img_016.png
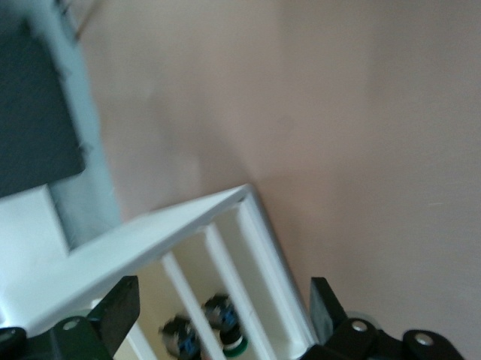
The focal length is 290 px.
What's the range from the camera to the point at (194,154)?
I'd say 48 cm.
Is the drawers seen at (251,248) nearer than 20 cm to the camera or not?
no
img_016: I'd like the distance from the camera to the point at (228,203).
About 38 cm from the camera.
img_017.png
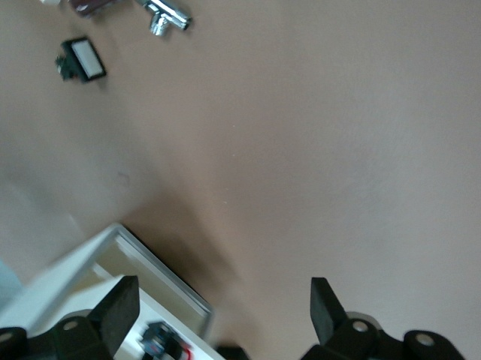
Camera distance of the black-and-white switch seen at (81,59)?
Somewhere near 35 cm.
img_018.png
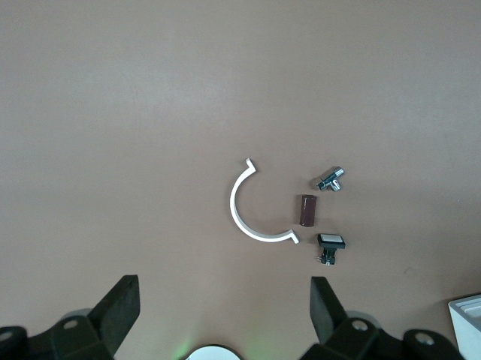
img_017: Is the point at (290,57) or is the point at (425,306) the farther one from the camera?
The point at (425,306), by depth.
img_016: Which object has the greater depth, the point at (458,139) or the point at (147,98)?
It's the point at (147,98).
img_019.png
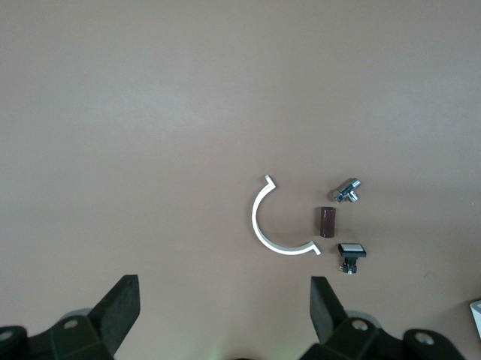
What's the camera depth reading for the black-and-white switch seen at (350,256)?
Around 60 cm.
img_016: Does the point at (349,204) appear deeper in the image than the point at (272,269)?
no
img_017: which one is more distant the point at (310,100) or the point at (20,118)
The point at (20,118).
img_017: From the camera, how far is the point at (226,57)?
Roughly 33 cm.
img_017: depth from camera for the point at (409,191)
I'd estimate 36 cm.
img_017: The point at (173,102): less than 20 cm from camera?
no
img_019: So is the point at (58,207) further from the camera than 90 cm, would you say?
no
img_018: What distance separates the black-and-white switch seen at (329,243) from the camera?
58 cm from the camera.
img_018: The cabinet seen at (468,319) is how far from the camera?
It's roughly 56 cm from the lens.
